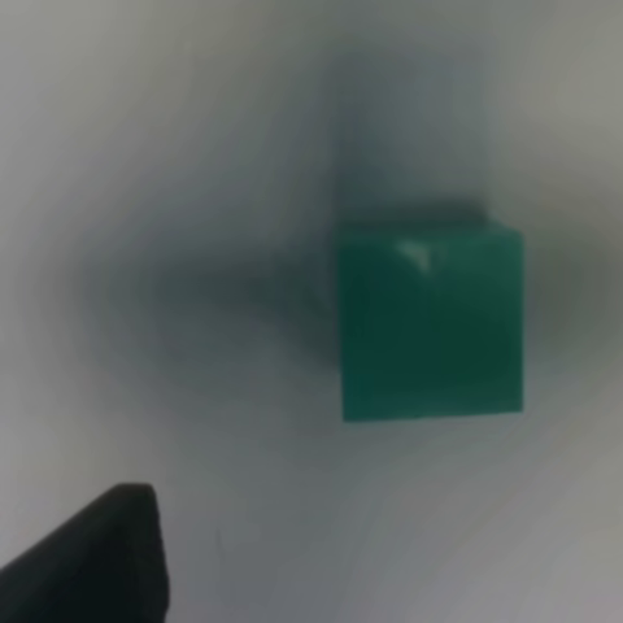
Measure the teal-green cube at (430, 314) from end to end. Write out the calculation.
Actual size ≈ 4.6 cm
Edge pixels: (429, 226), (433, 415)
Apparent size = √((433 − 429)² + (415 − 226)²) = 189 px
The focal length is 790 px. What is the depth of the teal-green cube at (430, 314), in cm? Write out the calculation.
Depth = focal length × actual size / apparent size = 790 × 4.6 / 189 = 19.2 cm
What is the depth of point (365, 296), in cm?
18.1
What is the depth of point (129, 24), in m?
0.203
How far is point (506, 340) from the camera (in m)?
0.187
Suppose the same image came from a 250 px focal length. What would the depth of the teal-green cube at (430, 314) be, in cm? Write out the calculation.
Depth = focal length × actual size / apparent size = 250 × 4.6 / 189 = 6.1 cm
